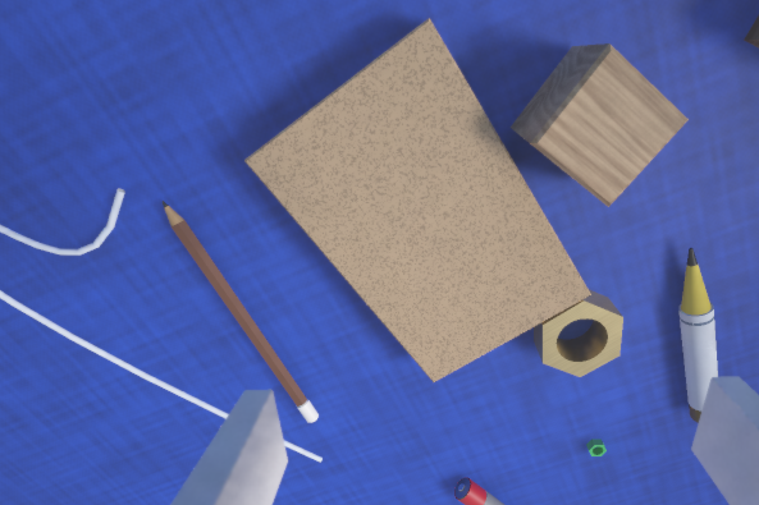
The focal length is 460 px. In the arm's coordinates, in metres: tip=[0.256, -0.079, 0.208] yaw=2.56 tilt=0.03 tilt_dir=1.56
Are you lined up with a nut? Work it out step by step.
Nut: pixel (586, 344)
Spot straight below the gripper: (454, 223)
Offset right in the picture ≈ 0.069 m
Offset up in the picture ≈ -0.072 m
Picture right, in the arm's axes = (cos(yaw), sin(yaw)) = (cos(2.56), sin(2.56)) = (-0.836, 0.549)
Picture up, in the arm's axes = (-sin(yaw), cos(yaw)) = (-0.549, -0.836)
Move = offset right × picture right + offset up × picture up = 0.069 × (-0.836, 0.549) + (-0.072) × (-0.549, -0.836) = (-0.018, 0.098) m
Goal = tip + move = (0.256, -0.079) + (-0.018, 0.098) = (0.238, 0.019) m
Distance to move = √((-0.018)² + 0.098²) = 0.100 m
Lined up (within 0.02 m)? 0.100 ≥ 0.02, so no
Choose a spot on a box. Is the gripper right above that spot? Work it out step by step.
Box: pixel (421, 207)
Spot straight below the gripper: (454, 223)
Offset right in the picture ≈ -0.014 m
Offset up in the picture ≈ 0.008 m
Picture right, in the arm's axes = (cos(yaw), sin(yaw)) = (cos(2.56), sin(2.56)) = (-0.836, 0.549)
Picture up, in the arm's axes = (-sin(yaw), cos(yaw)) = (-0.549, -0.836)
Move = offset right × picture right + offset up × picture up = -0.014 × (-0.836, 0.549) + 0.008 × (-0.549, -0.836) = (0.007, -0.014) m
Goal = tip + move = (0.256, -0.079) + (0.007, -0.014) = (0.263, -0.093) m
Distance to move = √(0.007² + (-0.014)²) = 0.016 m
Lined up (within 0.02 m)? 0.016 < 0.02, so yes
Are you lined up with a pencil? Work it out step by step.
Pencil: pixel (239, 312)
Spot straight below the gripper: (454, 223)
Offset right in the picture ≈ -0.105 m
Offset up in the picture ≈ -0.046 m
Picture right, in the arm's axes = (cos(yaw), sin(yaw)) = (cos(2.56), sin(2.56)) = (-0.836, 0.549)
Picture up, in the arm's axes = (-sin(yaw), cos(yaw)) = (-0.549, -0.836)
Move = offset right × picture right + offset up × picture up = -0.105 × (-0.836, 0.549) + (-0.046) × (-0.549, -0.836) = (0.113, -0.019) m
Goal = tip + move = (0.256, -0.079) + (0.113, -0.019) = (0.369, -0.098) m
Distance to move = √(0.113² + (-0.019)²) = 0.115 m
Lined up (within 0.02 m)? 0.115 ≥ 0.02, so no
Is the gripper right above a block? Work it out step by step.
Block: pixel (599, 120)
Spot straight below the gripper: (454, 223)
Offset right in the picture ≈ 0.049 m
Offset up in the picture ≈ 0.043 m
Picture right, in the arm's axes = (cos(yaw), sin(yaw)) = (cos(2.56), sin(2.56)) = (-0.836, 0.549)
Picture up, in the arm's axes = (-sin(yaw), cos(yaw)) = (-0.549, -0.836)
Move = offset right × picture right + offset up × picture up = 0.049 × (-0.836, 0.549) + 0.043 × (-0.549, -0.836) = (-0.065, -0.009) m
Goal = tip + move = (0.256, -0.079) + (-0.065, -0.009) = (0.191, -0.088) m
Distance to move = √((-0.065)² + (-0.009)²) = 0.066 m
Lined up (within 0.02 m)? 0.066 ≥ 0.02, so no
